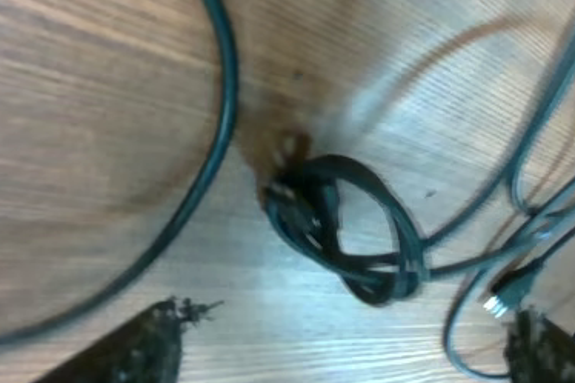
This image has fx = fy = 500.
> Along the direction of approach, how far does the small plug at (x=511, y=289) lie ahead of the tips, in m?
about 0.215m
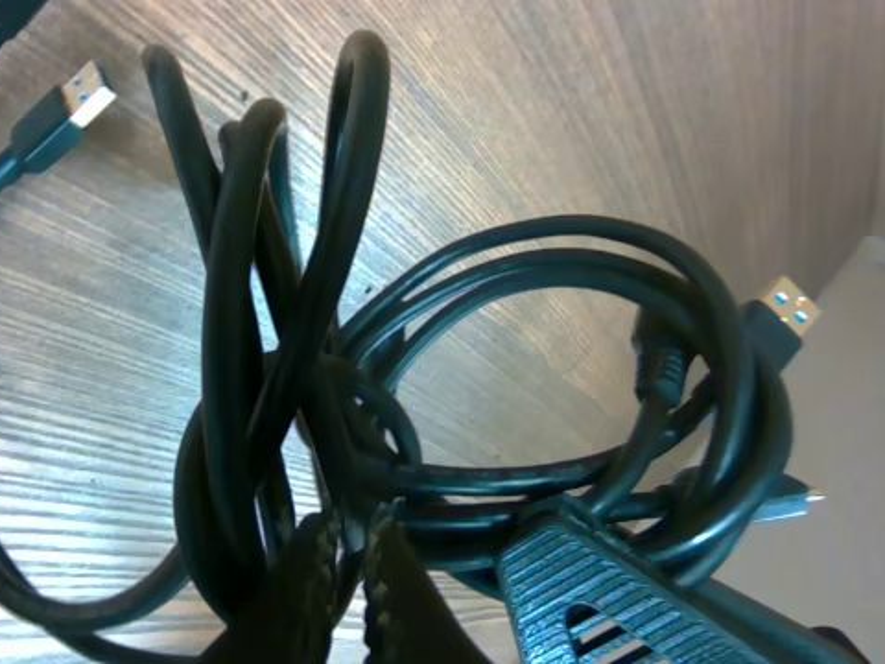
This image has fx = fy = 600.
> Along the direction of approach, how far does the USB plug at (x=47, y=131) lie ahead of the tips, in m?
about 0.092m
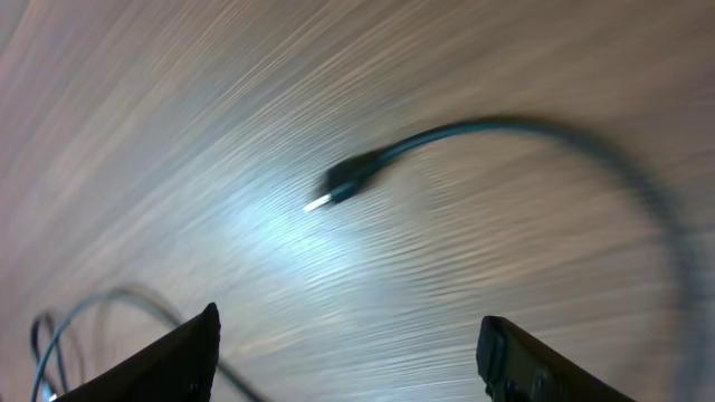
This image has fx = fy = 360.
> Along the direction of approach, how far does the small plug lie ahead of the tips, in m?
about 0.121m
